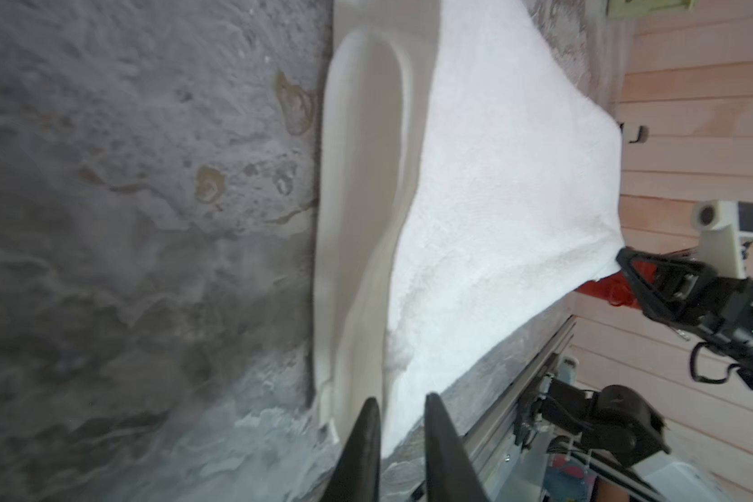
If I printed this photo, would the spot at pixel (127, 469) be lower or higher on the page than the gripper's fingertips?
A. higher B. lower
B
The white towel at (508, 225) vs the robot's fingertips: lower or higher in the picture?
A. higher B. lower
A
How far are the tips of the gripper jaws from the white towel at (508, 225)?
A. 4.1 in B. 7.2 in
A
